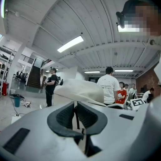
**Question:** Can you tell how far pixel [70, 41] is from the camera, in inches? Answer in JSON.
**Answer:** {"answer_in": 48.4}

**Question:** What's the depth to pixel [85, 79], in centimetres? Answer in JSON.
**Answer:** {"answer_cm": 462.2}

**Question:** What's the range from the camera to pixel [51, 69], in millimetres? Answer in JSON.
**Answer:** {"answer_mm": 1541}

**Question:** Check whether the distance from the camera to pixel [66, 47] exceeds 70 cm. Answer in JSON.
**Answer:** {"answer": true}

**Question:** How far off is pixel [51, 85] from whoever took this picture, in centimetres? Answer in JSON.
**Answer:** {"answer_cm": 140.7}

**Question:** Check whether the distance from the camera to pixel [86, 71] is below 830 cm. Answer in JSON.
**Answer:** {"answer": true}

